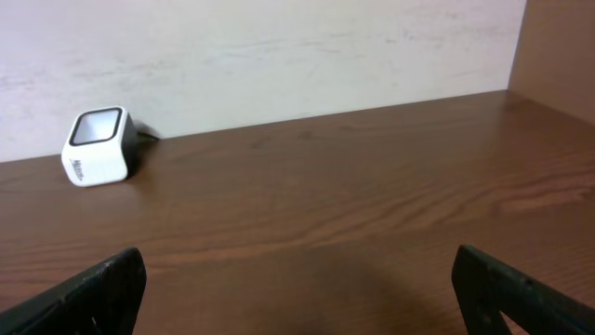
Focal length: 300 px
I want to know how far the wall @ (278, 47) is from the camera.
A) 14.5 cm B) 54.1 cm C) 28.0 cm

B

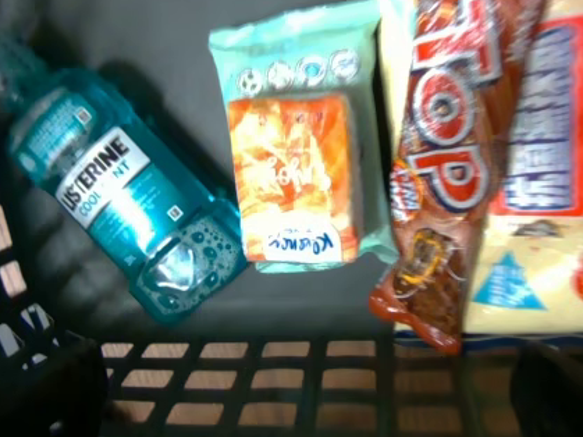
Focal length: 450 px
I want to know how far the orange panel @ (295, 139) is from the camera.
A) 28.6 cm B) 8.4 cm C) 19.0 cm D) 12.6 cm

C

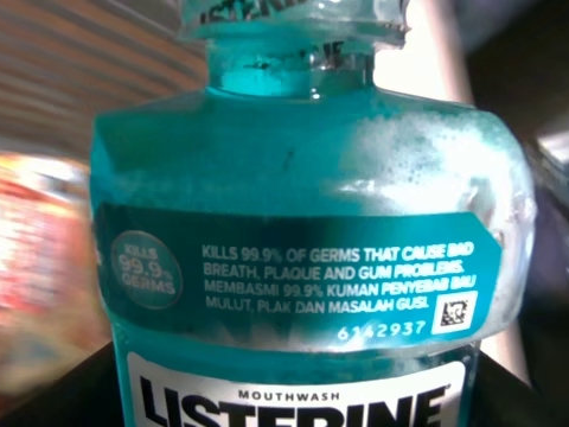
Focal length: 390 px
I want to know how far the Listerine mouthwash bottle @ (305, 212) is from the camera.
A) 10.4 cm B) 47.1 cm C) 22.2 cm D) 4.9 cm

D

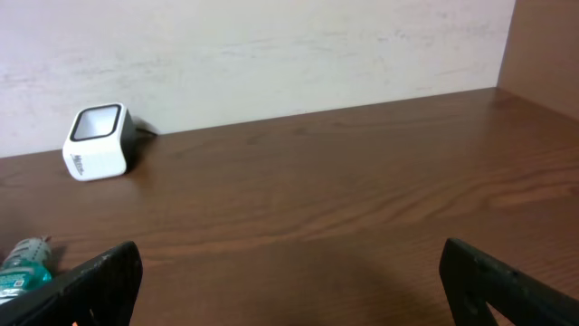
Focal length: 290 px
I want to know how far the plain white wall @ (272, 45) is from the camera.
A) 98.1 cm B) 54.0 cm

B

